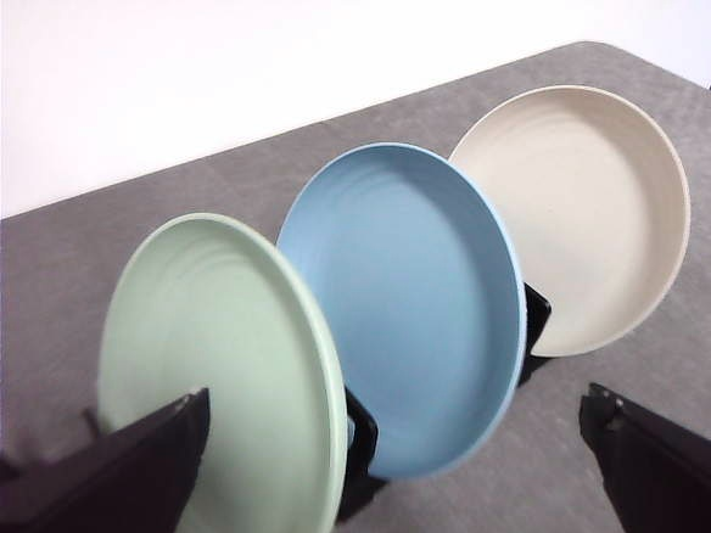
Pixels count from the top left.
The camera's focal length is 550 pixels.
If you were moving the green plate near column 212, row 310 instead, would you move it right or left, as the camera sees it, to put it dead centre?
Options: right | left
Answer:
right
If you covered the left half of this photo with your hand, would most of the green plate near column 212, row 310 still be visible?
Options: yes | no
Answer:
no
